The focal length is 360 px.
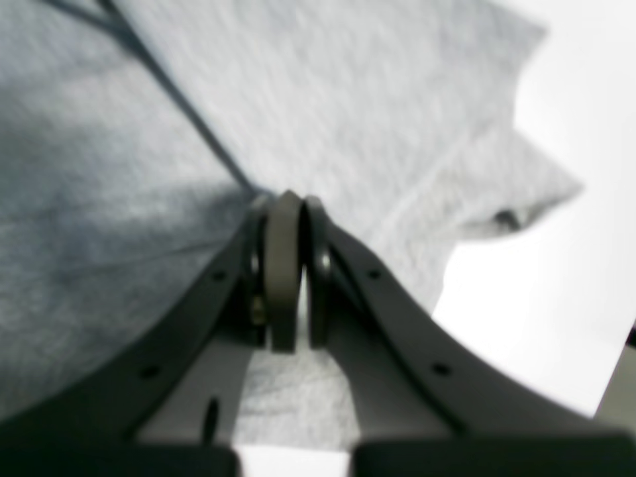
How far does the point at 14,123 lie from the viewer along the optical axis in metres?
0.115

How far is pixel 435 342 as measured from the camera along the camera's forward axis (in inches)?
2.60

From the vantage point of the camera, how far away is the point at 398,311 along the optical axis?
0.242 feet

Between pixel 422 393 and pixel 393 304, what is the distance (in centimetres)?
2.1

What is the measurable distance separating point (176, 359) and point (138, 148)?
0.097 m

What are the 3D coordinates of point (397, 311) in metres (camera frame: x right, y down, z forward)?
(0.016, 0.015, 0.074)

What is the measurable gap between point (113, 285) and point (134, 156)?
5.1cm

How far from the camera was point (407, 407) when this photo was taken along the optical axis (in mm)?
64

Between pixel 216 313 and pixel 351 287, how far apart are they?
0.031 metres

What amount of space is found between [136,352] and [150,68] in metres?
0.107

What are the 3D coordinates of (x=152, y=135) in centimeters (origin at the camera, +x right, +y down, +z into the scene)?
(-6.1, -3.8, 12.9)

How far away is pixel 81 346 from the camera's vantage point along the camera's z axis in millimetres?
134

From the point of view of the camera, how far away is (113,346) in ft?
0.452

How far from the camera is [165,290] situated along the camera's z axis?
0.466 ft

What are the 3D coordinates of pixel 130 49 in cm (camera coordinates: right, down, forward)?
(-6.5, -6.6, 12.2)

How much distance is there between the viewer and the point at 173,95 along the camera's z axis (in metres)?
0.130

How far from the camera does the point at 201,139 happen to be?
0.135m

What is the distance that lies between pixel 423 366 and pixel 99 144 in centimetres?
12.7
